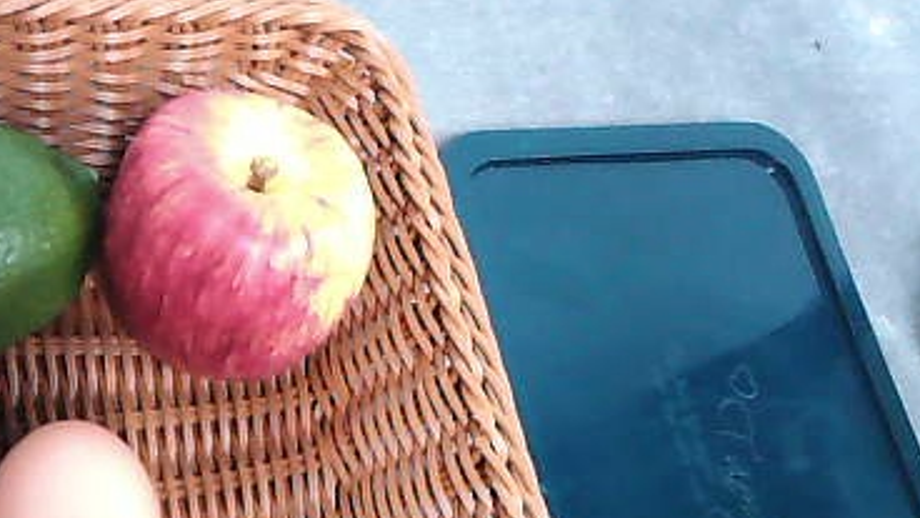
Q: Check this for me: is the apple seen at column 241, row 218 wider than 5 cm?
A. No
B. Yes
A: B
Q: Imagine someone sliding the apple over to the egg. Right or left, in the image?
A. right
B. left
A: B
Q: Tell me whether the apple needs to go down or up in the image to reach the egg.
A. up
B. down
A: B
